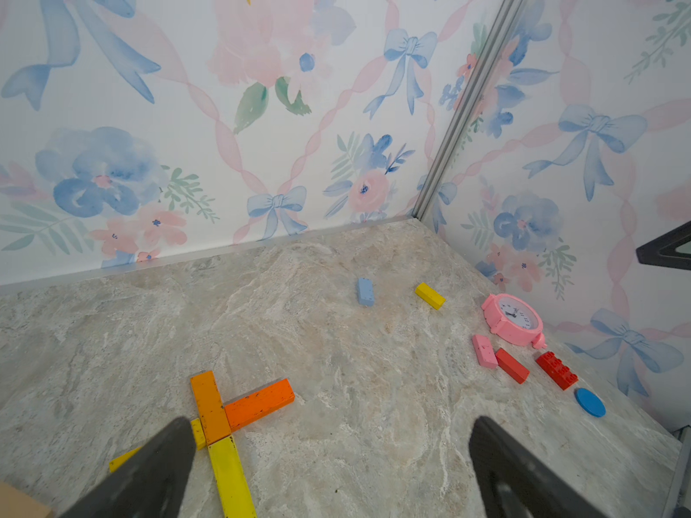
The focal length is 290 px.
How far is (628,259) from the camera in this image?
59.9 cm

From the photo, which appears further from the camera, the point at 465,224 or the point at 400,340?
the point at 465,224

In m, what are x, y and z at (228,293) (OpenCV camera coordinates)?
(-0.209, 0.057, 0.508)

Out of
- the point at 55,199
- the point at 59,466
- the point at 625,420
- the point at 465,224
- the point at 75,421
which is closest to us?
the point at 59,466

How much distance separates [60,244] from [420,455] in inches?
24.38

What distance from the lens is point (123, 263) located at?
510 mm

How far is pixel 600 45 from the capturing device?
0.571 meters

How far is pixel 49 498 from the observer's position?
0.270 m

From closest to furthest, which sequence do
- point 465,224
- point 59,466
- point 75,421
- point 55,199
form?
point 59,466 < point 75,421 < point 55,199 < point 465,224

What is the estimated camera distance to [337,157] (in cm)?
66.0

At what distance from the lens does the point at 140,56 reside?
1.239 feet

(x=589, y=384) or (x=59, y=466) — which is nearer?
(x=59, y=466)

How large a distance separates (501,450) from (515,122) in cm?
80.8

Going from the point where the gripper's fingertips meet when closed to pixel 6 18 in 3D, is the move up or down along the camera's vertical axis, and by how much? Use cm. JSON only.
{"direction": "up", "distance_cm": 29.4}

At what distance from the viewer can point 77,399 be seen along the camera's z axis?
334 mm

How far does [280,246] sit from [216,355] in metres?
0.272

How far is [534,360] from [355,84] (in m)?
0.628

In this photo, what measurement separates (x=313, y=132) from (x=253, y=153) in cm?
12.9

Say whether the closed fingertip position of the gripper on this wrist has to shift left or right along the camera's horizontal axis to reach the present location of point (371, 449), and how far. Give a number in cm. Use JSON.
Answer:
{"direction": "right", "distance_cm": 3.8}

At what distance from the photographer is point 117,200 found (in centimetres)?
45.4

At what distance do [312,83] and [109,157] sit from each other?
1.148 ft

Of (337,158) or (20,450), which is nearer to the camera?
(20,450)

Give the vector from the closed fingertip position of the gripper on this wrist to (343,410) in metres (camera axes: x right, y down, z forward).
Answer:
(-0.001, 0.153, 0.321)

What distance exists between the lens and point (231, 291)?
51.2 cm

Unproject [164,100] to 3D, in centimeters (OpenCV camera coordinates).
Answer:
(-26.7, -21.8, 42.0)

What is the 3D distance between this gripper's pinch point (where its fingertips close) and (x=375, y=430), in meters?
0.362

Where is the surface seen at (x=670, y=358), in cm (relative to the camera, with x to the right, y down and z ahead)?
(61.9, 17.8, 57.7)
